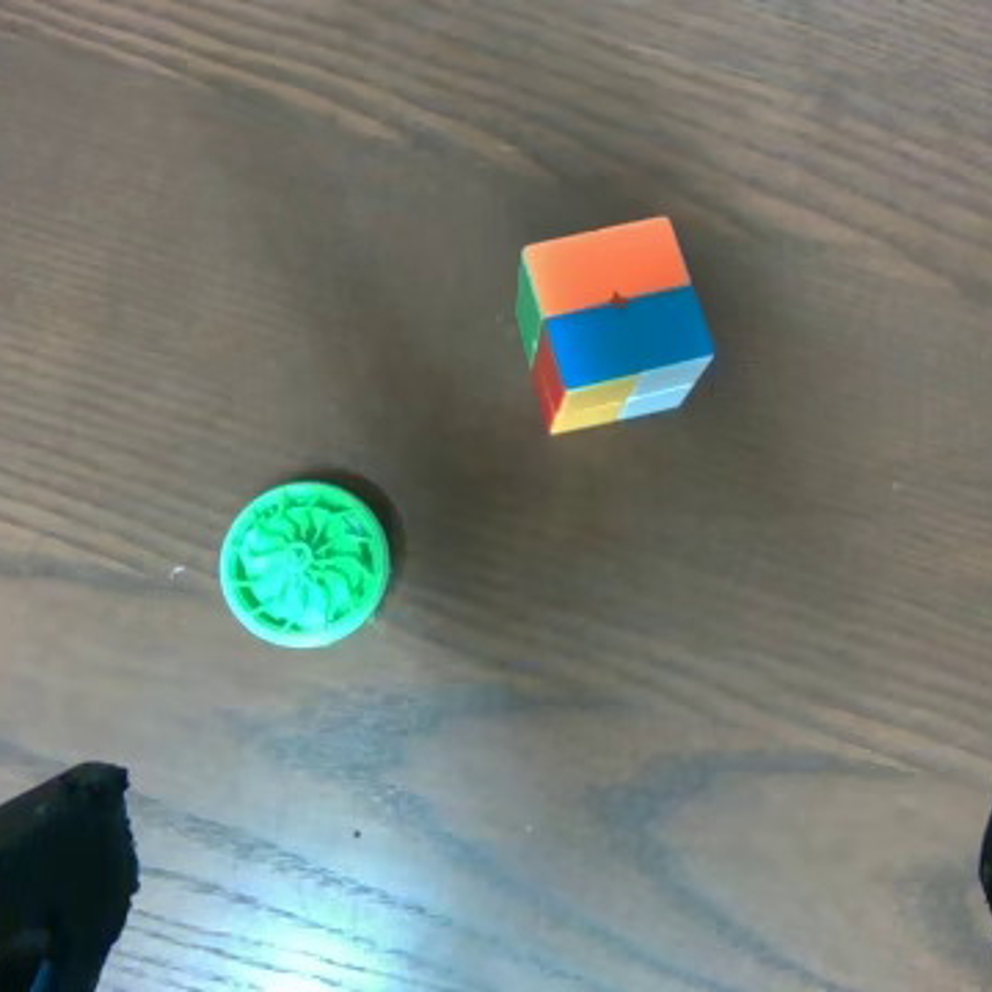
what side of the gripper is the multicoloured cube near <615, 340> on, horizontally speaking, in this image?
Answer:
Right.
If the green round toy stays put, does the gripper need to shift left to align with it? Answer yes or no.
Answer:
Yes.
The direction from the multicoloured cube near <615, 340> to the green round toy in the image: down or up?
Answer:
Down.
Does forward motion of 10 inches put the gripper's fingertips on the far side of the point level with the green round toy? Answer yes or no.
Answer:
Yes.
